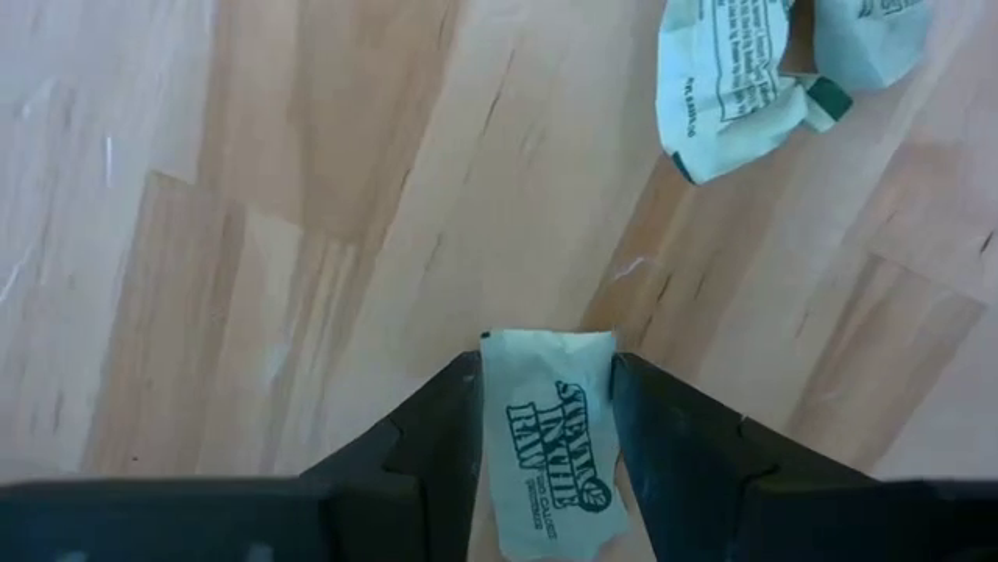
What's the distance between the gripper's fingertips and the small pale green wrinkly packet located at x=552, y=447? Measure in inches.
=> 0.6 in
